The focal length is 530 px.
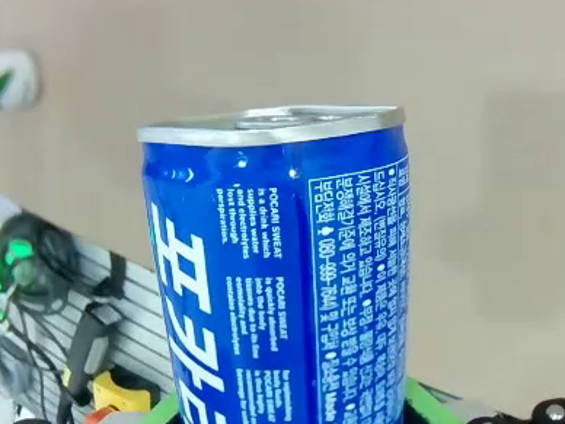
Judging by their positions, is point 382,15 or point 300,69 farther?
point 300,69

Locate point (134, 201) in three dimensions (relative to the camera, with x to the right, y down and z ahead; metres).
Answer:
(-0.124, -0.008, 0.437)

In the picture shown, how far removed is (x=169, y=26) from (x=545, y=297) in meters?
0.33

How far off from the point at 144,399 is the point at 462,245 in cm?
51.0

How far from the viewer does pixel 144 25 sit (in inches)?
15.29

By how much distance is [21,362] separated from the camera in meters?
0.77

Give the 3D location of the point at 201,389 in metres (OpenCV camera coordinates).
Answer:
(-0.016, 0.035, 0.101)

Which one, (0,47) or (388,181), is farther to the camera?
(0,47)

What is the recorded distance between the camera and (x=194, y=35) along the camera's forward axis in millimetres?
373

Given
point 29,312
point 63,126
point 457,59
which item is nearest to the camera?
point 457,59

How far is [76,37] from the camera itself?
1.377 feet

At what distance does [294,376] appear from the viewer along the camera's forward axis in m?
0.09

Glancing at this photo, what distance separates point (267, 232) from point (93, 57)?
38.9cm

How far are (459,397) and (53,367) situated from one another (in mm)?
613

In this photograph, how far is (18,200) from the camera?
1.660ft

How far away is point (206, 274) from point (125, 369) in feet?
2.24

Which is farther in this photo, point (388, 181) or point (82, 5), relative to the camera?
point (82, 5)

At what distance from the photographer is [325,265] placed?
0.09m

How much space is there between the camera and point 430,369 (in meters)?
0.36

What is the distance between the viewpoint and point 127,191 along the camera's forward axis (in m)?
0.44

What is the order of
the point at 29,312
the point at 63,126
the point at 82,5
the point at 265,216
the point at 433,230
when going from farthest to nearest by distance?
the point at 29,312, the point at 63,126, the point at 82,5, the point at 433,230, the point at 265,216

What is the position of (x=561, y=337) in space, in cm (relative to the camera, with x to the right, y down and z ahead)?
(18.7, 8.4, 31.7)

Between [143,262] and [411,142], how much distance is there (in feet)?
0.83
